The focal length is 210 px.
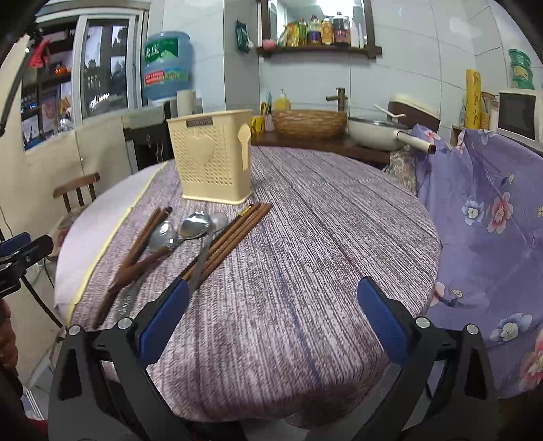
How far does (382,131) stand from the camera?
0.681 m

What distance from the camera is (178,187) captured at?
0.434m

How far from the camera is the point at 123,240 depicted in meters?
0.259

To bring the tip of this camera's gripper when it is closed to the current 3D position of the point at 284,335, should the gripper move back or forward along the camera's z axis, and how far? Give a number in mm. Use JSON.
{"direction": "forward", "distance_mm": 20}

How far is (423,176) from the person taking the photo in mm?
626

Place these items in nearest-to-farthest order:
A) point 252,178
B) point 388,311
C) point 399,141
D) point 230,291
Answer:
point 388,311, point 230,291, point 252,178, point 399,141

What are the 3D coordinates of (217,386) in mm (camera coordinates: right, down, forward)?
(-38, 118, 108)

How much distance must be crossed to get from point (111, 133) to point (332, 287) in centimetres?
120.7

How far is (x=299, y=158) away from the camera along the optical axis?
604 millimetres

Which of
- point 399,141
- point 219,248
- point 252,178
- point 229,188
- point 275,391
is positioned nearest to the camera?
point 275,391

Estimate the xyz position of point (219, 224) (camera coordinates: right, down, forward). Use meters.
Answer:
(-0.072, 0.007, 0.277)

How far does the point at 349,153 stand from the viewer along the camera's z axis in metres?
0.781

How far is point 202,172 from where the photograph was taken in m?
0.338

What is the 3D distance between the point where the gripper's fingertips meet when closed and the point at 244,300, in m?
0.069

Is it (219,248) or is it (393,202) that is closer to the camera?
(219,248)

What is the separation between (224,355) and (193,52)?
129.9 cm

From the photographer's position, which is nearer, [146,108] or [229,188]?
[229,188]

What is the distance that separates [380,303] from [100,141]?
121.9 cm

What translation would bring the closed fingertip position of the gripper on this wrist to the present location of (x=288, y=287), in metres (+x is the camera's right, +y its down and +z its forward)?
(0.015, 0.029, 0.064)

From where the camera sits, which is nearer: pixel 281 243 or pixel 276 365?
pixel 276 365

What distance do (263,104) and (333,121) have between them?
0.568 m

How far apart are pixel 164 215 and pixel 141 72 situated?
1.167 metres

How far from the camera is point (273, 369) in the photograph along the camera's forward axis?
123 millimetres

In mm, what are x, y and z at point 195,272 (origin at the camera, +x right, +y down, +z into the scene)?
(-80, 56, 203)

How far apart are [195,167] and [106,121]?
93.3 centimetres

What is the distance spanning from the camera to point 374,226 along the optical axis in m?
0.283

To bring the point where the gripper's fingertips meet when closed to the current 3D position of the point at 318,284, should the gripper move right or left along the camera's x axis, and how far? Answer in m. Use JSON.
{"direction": "right", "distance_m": 0.045}
